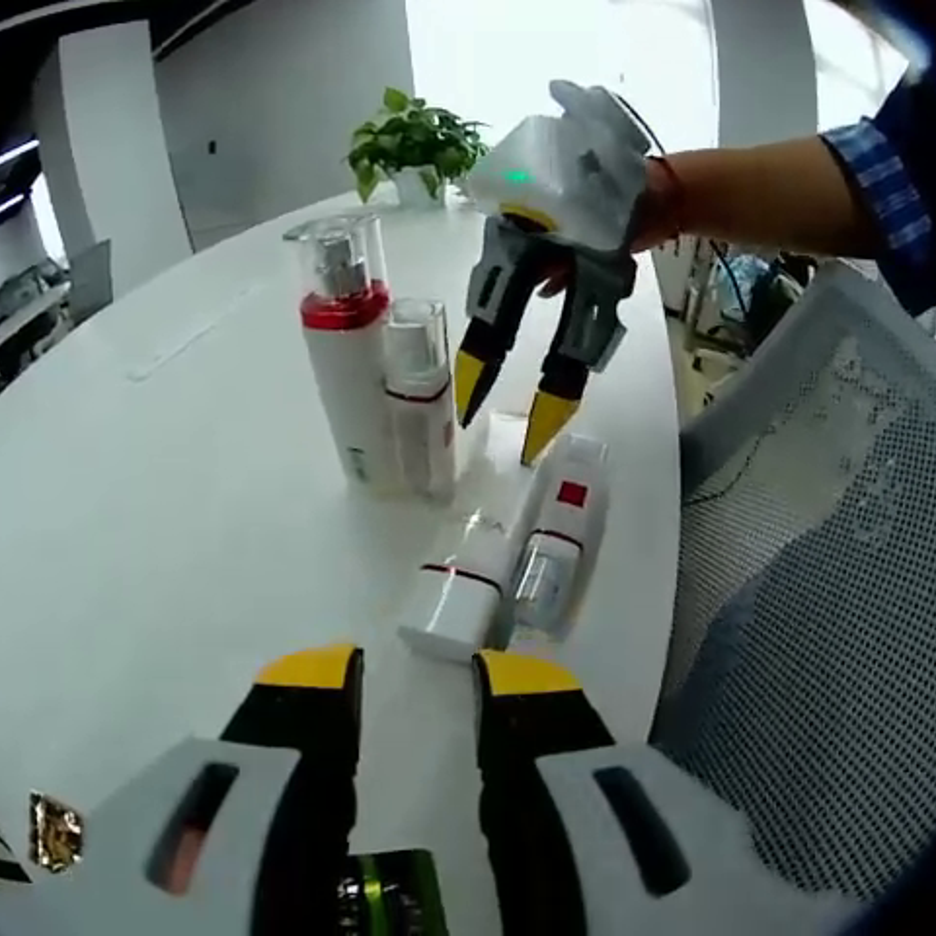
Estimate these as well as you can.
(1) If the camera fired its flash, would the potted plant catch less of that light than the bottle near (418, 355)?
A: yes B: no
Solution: A
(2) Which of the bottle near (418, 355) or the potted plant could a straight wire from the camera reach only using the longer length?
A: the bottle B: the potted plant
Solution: B
